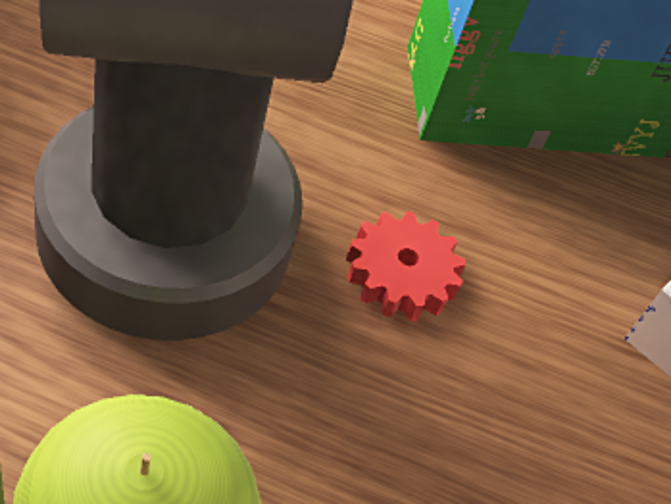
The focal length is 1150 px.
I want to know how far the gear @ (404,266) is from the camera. ~48.1cm
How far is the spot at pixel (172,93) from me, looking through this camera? ~36.8cm
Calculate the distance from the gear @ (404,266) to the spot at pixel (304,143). ~8.2cm
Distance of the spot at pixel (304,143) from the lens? ~52.5cm
